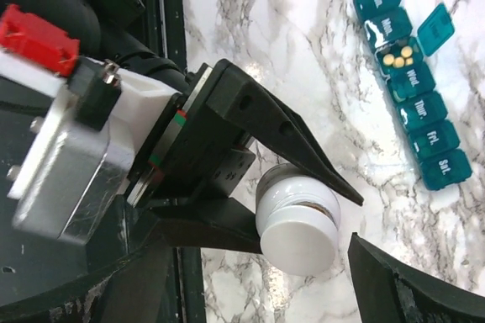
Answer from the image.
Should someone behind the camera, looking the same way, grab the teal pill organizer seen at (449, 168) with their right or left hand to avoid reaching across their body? Right
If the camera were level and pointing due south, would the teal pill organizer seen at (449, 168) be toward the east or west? West
